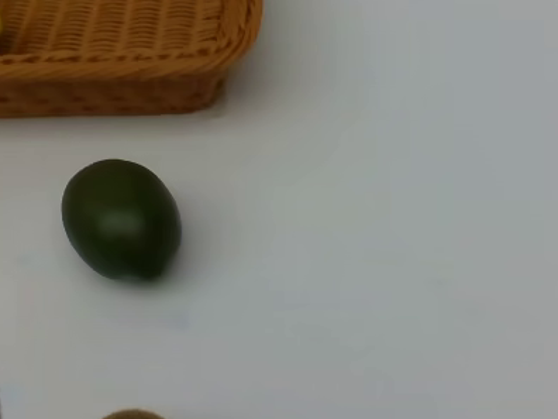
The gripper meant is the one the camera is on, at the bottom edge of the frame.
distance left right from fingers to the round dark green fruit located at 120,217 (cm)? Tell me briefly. Around 8.0 cm to the left.
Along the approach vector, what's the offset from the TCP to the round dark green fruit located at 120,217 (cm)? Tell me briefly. Something like 29.2 cm.
